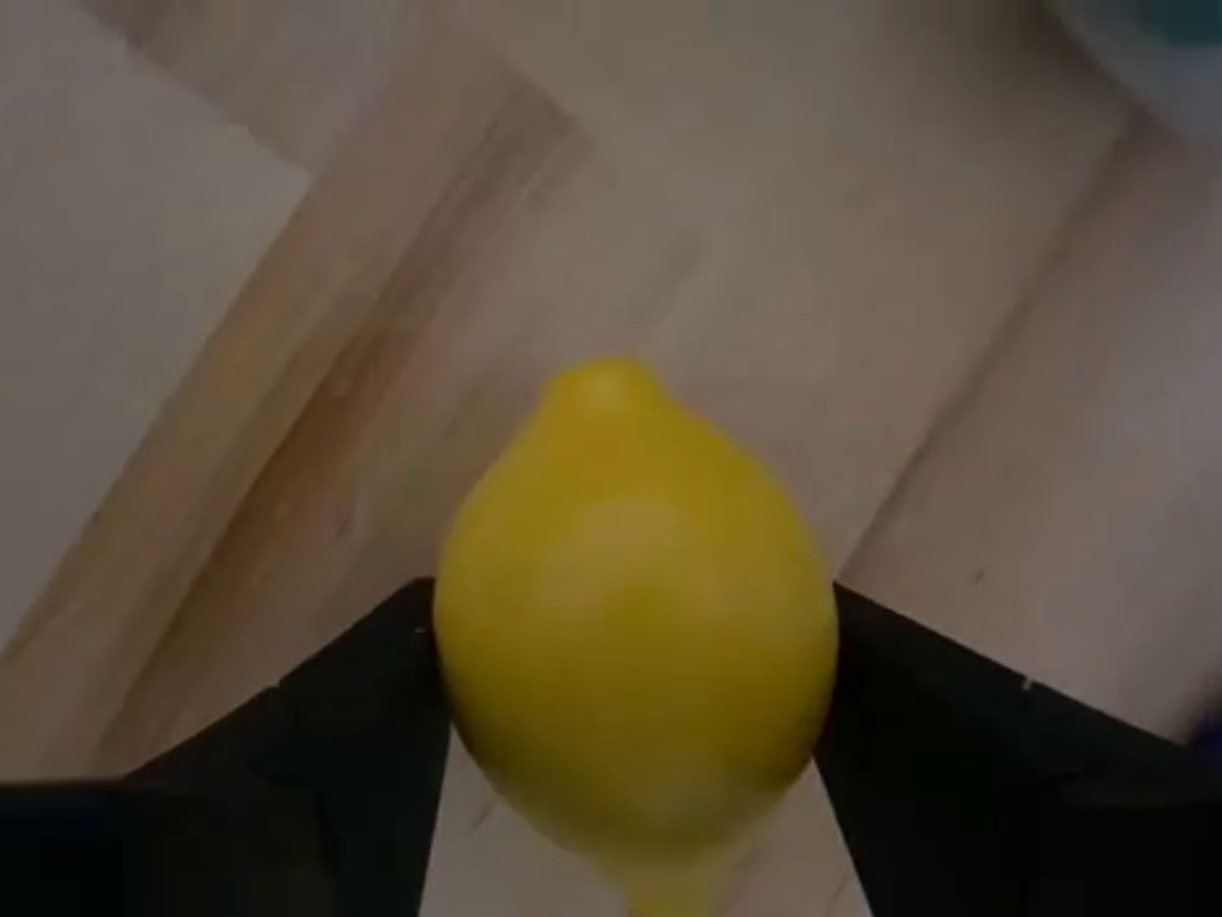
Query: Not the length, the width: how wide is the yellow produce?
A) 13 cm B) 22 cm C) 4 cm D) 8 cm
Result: C
